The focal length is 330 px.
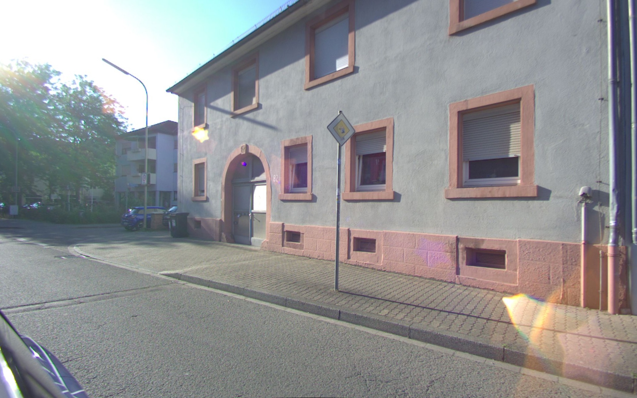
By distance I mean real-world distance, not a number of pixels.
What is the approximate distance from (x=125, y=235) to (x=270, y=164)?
35.9 feet

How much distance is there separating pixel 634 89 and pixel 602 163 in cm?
97

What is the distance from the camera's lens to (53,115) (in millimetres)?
35316

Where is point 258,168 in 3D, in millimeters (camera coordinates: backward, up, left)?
(-11402, 986, 1898)

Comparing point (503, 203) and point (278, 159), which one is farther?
point (278, 159)

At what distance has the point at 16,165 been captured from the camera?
105 ft

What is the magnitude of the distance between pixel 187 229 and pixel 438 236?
11709 millimetres

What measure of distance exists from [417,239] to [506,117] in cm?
260

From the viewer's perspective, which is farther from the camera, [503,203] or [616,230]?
[503,203]

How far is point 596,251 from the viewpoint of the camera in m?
4.52

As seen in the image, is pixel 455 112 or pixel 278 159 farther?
pixel 278 159

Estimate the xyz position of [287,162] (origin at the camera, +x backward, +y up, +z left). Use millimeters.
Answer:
(-9840, 1020, 790)

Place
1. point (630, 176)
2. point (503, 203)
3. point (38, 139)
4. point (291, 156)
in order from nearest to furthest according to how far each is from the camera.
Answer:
point (630, 176)
point (503, 203)
point (291, 156)
point (38, 139)

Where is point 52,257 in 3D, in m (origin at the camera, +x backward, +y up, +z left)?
(-9.67, -1.70, 7.63)

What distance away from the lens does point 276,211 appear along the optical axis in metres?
9.99

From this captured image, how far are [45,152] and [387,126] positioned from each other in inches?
1743

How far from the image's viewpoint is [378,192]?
7.25 meters

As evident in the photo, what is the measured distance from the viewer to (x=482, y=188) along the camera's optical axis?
5658 mm

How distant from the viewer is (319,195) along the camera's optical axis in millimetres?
8682

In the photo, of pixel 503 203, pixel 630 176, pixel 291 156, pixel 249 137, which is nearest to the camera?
pixel 630 176

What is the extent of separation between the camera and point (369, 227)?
744 cm

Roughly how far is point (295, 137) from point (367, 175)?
2478 mm

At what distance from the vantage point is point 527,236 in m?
5.13
